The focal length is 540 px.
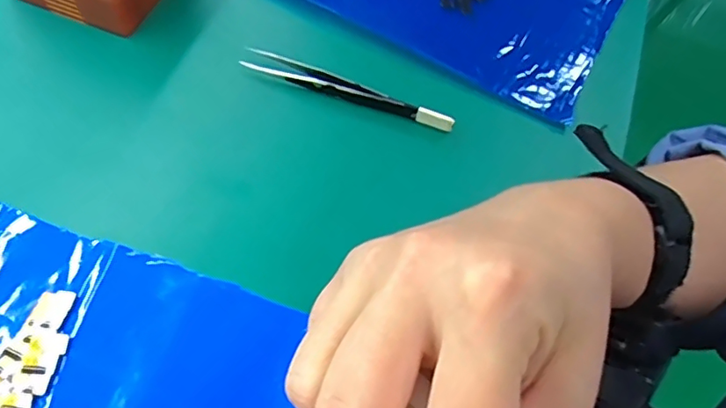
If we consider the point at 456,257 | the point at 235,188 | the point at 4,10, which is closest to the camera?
the point at 456,257

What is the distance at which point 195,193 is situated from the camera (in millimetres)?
284

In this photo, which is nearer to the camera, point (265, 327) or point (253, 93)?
point (265, 327)

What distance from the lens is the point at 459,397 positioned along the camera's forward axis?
0.12 meters

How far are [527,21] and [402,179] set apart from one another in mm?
146

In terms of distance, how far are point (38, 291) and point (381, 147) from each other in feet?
0.61

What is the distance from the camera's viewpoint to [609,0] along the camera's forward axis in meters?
0.37

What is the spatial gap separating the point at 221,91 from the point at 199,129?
28mm

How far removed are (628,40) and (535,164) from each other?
112mm

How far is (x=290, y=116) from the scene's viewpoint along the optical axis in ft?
1.01

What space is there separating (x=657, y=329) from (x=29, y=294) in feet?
0.88

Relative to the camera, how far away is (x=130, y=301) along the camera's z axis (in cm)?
25.4

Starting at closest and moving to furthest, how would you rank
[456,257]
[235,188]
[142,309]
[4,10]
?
[456,257] → [142,309] → [235,188] → [4,10]

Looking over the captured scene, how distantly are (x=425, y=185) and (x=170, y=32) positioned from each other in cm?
18.5

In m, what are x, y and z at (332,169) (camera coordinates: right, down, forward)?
(-0.017, -0.019, 0.301)

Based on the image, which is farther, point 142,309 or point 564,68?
point 564,68

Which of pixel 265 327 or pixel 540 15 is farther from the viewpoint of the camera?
pixel 540 15

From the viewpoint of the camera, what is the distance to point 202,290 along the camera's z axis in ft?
0.85

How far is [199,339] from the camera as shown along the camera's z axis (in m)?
0.25

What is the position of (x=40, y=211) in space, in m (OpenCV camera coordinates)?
(-0.160, 0.004, 0.270)

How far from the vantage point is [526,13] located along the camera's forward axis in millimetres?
365

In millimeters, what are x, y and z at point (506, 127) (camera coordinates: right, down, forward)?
(86, -46, 323)

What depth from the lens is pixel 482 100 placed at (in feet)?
1.07
